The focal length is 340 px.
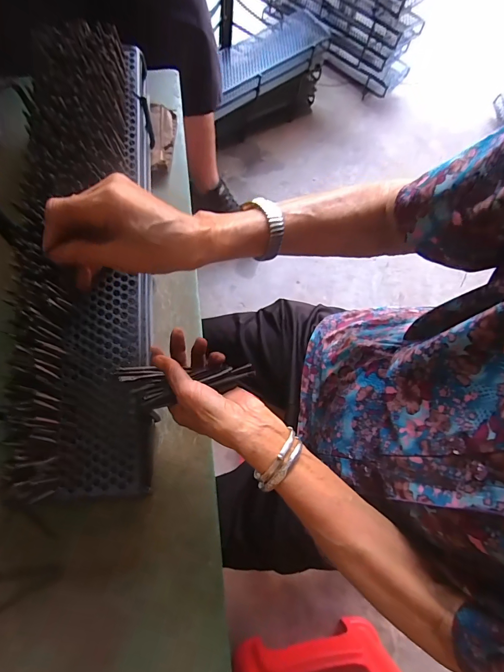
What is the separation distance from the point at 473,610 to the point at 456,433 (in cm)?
12.9

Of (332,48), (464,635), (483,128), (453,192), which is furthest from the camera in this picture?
(483,128)

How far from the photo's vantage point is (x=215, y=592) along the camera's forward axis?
0.37 meters

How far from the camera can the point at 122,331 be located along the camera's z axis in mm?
385

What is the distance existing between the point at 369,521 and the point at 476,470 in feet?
0.33

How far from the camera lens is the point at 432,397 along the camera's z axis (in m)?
0.30

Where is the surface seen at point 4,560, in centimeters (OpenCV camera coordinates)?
(-29.6, 26.9, 34.7)

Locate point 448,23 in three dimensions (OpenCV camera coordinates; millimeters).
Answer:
(685, -1093, 1482)

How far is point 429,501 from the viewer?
269 millimetres

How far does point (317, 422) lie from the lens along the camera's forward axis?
1.529 feet

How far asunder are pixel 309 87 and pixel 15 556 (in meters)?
1.79

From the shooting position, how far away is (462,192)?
298 millimetres

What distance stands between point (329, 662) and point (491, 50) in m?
2.10

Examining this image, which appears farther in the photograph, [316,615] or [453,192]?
[316,615]

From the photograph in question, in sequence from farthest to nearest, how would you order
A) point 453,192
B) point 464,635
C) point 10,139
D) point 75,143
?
point 10,139, point 75,143, point 453,192, point 464,635

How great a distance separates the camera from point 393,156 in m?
1.65

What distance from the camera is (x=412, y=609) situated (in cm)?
26.1

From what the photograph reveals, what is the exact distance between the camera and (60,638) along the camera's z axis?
0.33 m

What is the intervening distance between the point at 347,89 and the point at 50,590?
6.329 ft

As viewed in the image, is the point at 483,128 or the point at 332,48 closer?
the point at 332,48

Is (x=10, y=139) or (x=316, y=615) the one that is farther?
(x=316, y=615)

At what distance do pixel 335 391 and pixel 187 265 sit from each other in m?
0.24

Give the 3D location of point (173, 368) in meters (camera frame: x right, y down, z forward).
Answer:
(-0.081, 0.036, 0.339)
